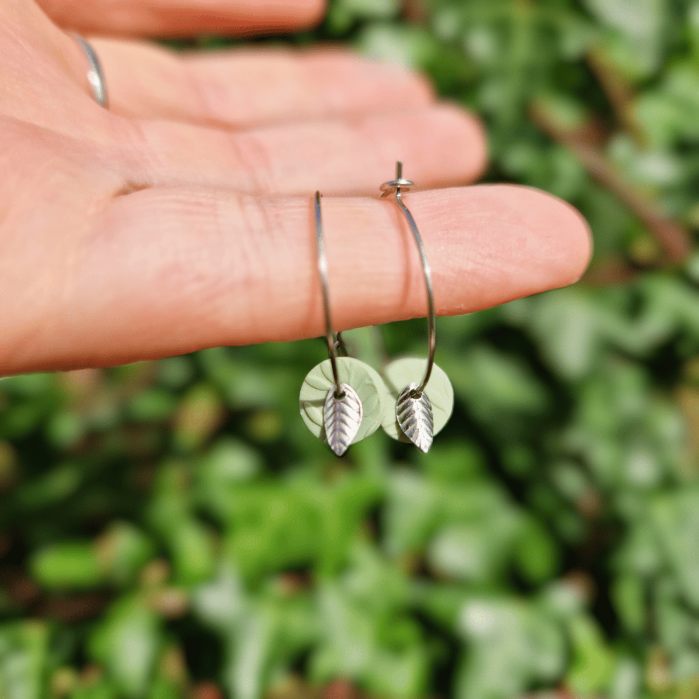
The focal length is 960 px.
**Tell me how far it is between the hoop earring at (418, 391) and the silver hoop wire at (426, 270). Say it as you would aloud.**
two centimetres

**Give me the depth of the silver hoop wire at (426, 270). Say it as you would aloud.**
eleven centimetres

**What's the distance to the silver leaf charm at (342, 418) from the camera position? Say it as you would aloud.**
twelve centimetres

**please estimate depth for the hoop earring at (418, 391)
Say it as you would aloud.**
twelve centimetres

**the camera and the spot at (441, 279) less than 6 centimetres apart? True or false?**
false

